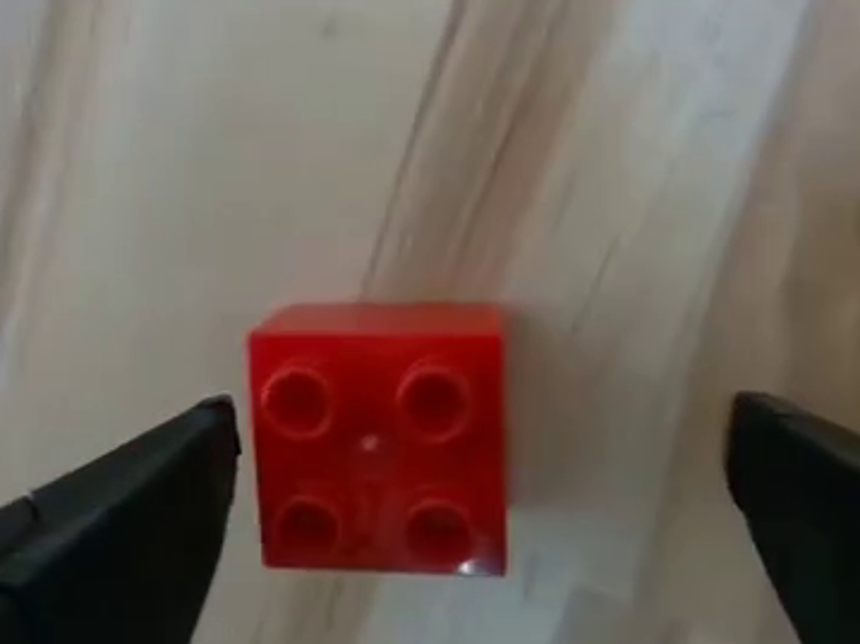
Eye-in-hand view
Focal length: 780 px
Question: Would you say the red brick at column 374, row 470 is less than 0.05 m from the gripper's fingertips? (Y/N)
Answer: Y

